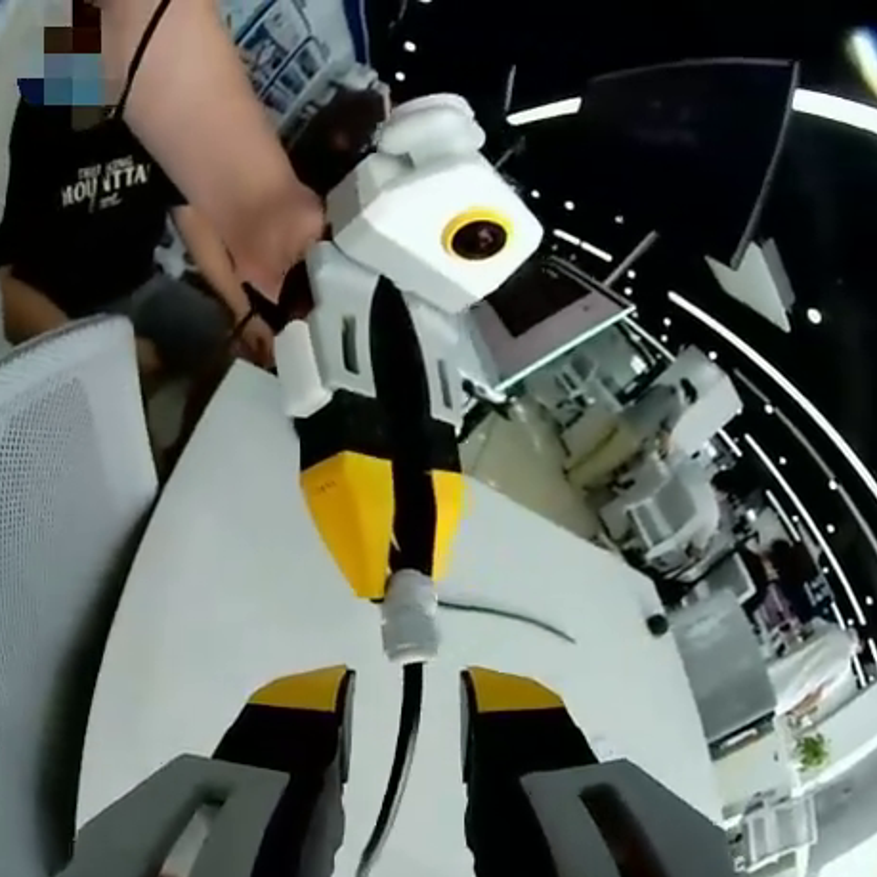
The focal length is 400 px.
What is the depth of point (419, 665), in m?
0.121
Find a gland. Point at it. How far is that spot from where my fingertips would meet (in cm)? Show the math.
Where the fingertips would meet: at (404, 657), depth: about 12.5 cm
Gland: at (409, 621), depth: about 12.5 cm
Ahead = object depth - fingertip depth = 12.5 - 12.5 = 0.0 cm
Right of the fingertips: about 0.2 cm
Down from the fingertips: about -1.3 cm
Straight-line distance = sqrt(ahead^2 + right^2 + down^2) = sqrt(0.0^2 + 0.2^2 + (-1.3)^2) = 1.3 cm
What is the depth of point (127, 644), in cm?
22.2
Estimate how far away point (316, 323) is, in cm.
13.0
